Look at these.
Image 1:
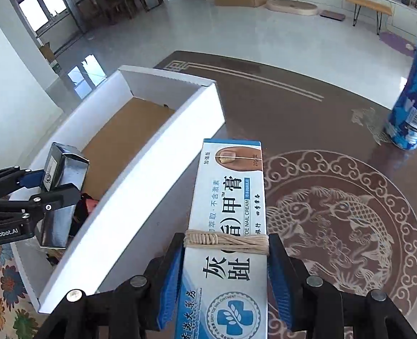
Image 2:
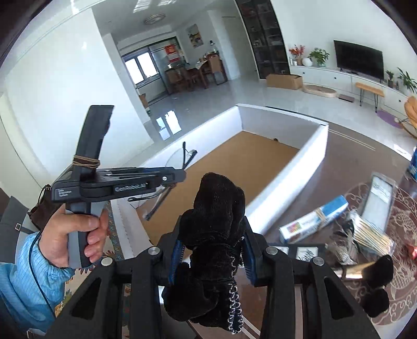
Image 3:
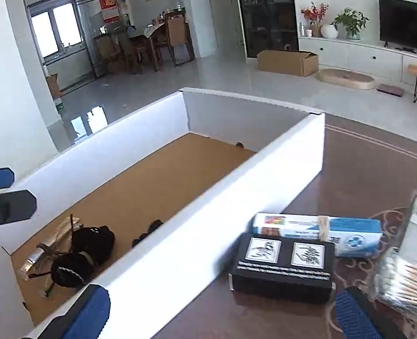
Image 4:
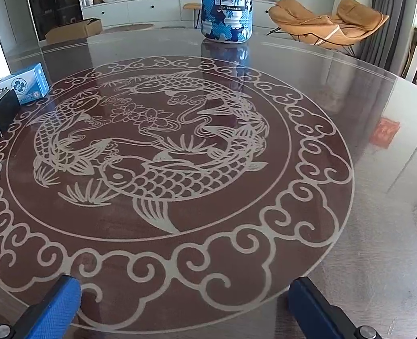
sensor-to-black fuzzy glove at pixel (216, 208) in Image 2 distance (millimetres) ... 95
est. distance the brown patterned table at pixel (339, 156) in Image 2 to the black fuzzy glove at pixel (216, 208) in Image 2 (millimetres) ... 434
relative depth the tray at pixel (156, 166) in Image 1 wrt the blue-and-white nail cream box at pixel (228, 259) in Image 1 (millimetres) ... 270
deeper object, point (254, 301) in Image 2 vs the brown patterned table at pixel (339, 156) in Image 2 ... brown patterned table at pixel (339, 156) in Image 2
